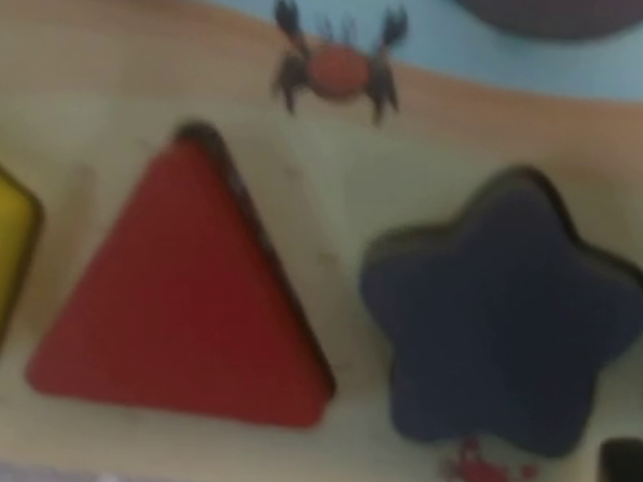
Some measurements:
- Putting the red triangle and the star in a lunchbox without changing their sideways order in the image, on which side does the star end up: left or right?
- Right.
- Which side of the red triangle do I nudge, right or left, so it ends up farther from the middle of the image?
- Right.
